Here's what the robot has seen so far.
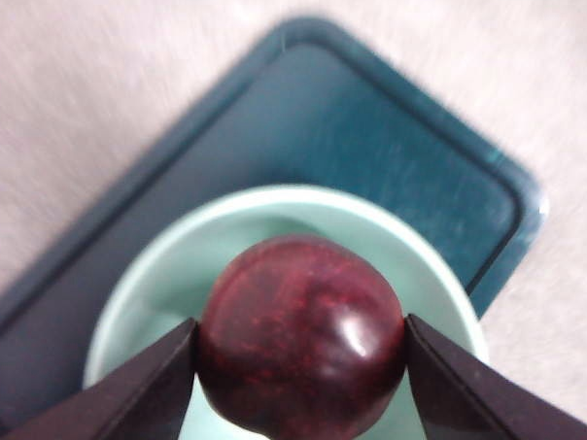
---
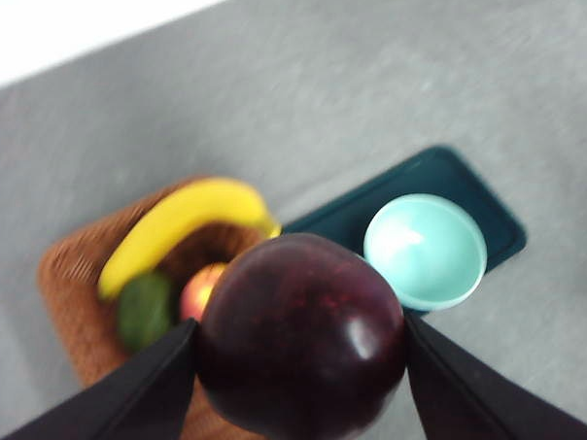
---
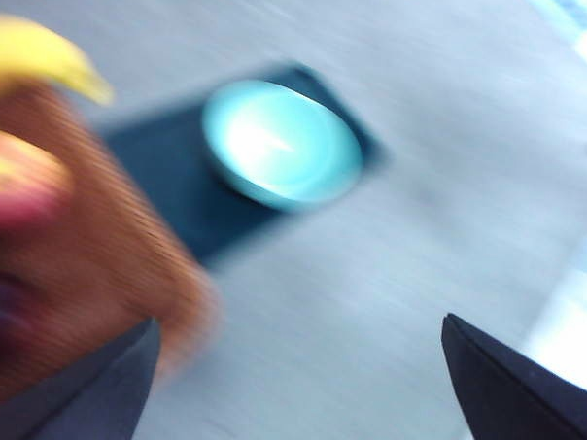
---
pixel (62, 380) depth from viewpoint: 9cm
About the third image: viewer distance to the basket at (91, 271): 33cm
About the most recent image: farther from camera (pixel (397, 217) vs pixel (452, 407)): pixel (397, 217)
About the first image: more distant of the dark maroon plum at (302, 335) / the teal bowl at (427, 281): the teal bowl
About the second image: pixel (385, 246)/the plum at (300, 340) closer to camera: the plum at (300, 340)
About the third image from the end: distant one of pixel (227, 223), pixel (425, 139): pixel (425, 139)
